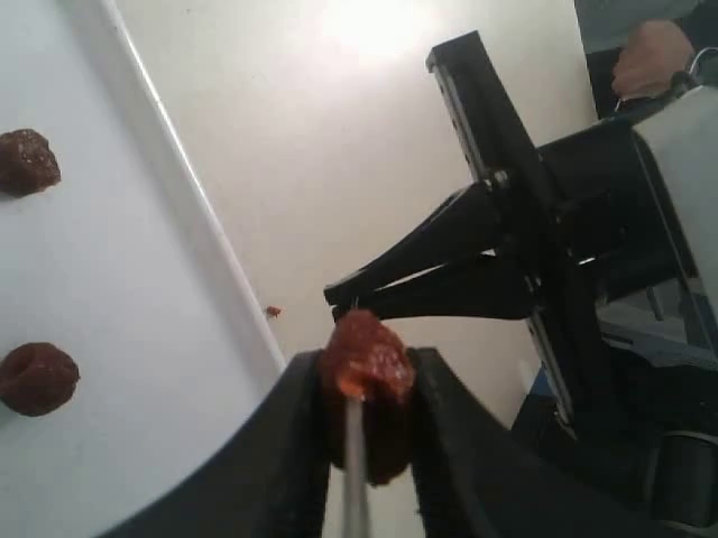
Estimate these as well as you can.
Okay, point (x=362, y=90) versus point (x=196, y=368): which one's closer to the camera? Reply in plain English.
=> In the depth comparison of point (x=362, y=90) and point (x=196, y=368), the closer one is point (x=196, y=368).
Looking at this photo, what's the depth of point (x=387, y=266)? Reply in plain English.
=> The camera's distance to point (x=387, y=266) comes out to 19.7 cm.
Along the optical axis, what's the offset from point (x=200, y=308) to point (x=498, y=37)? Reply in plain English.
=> Compared with point (x=200, y=308), point (x=498, y=37) is farther from the lens by 27.6 cm.
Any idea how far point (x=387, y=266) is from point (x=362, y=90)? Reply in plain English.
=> A straight line from point (x=387, y=266) to point (x=362, y=90) would be 22.4 cm long.
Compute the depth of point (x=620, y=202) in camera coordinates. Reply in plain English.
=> The scene depth at point (x=620, y=202) is 19.0 cm.
